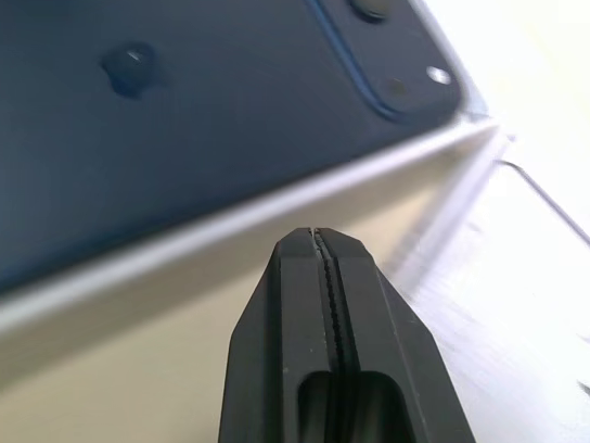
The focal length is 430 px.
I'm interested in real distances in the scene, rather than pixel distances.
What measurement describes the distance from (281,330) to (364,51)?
0.106 metres

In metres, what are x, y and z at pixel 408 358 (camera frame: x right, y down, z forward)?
(0.016, 0.020, 0.063)

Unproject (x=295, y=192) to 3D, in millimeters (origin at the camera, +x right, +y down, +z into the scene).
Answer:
(0, -8, 117)

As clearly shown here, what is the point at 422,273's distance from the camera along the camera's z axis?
146 millimetres

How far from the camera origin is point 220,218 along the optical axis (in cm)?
10.7

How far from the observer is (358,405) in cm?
6.2

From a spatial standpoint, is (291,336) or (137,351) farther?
(137,351)

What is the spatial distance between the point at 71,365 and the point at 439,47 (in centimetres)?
15.3

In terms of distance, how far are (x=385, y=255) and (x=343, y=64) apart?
0.206 feet

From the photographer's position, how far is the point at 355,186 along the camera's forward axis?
0.432ft

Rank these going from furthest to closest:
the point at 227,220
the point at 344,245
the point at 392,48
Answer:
the point at 392,48, the point at 227,220, the point at 344,245

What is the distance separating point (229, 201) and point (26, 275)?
47 mm

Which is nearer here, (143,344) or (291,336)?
(291,336)

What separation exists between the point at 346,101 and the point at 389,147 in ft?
0.065

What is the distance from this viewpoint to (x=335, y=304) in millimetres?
69

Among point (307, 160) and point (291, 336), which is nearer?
point (291, 336)

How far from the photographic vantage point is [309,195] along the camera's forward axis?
0.396ft

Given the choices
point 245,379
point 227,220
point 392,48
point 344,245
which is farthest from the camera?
point 392,48

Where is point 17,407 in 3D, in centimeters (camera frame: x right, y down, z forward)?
(-6.4, 4.3, 9.5)

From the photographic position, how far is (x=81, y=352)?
10.2cm

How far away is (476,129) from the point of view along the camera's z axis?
0.173m

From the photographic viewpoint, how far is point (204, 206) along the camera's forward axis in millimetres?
103

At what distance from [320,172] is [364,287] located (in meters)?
0.055
